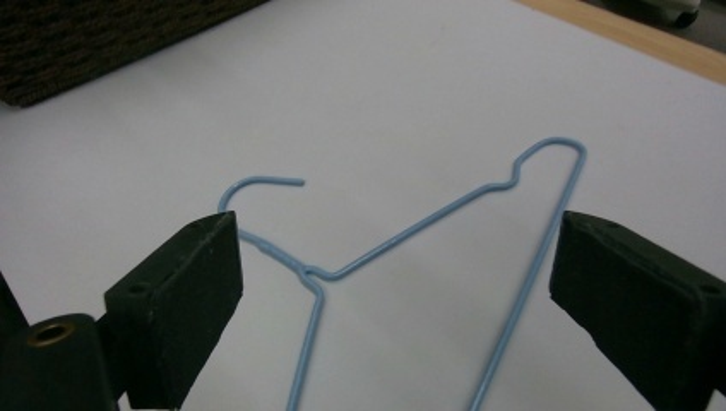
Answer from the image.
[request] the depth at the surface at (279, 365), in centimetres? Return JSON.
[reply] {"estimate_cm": 19.3}
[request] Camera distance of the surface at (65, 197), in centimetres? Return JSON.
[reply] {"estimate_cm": 25.5}
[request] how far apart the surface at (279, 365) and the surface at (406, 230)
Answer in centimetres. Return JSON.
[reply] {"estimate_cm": 10.8}
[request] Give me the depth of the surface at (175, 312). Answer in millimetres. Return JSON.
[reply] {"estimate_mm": 65}
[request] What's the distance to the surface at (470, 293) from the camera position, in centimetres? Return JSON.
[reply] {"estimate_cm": 21.5}
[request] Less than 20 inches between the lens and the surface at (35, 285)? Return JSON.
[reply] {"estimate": true}
